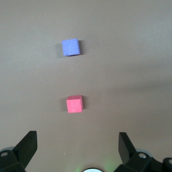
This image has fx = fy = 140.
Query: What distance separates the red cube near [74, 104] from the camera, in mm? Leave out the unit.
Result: 592
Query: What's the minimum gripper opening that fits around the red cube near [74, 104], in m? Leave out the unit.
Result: 0.067
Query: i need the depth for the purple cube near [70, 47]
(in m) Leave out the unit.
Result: 0.543
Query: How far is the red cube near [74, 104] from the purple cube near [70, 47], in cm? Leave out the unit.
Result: 23.7
